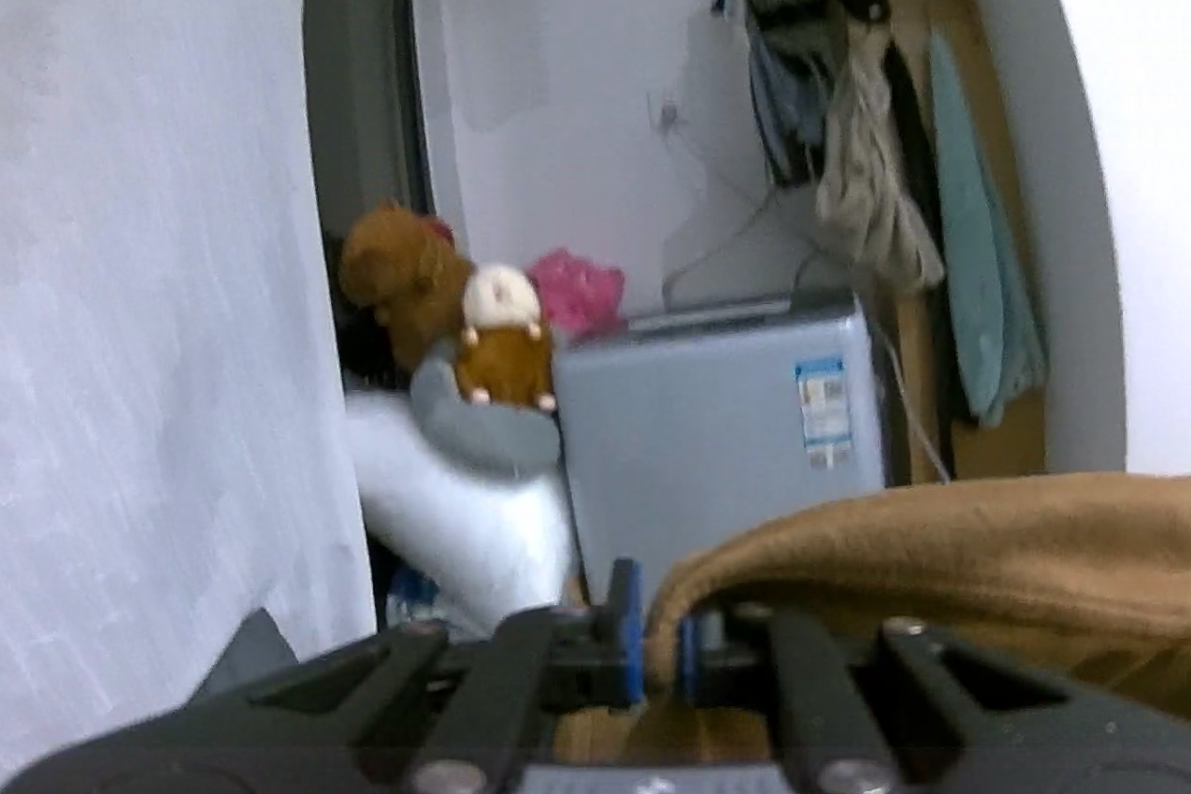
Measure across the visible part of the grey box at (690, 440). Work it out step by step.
Real span ~ 45.0 cm
Edges: (565, 466), (882, 401)
Apparent span = sqrt((882 - 565)**2 + (466 - 401)**2) = 324 px
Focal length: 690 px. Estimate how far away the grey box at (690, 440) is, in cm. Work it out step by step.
Depth = focal length * real span / apparent span = 690 * 45.0 / 324 = 95.8 cm
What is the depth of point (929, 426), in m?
1.045
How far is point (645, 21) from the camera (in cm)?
128.7
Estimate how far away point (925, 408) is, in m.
1.046
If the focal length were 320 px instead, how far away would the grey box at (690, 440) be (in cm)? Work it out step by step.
Depth = focal length * real span / apparent span = 320 * 45.0 / 324 = 44.4 cm
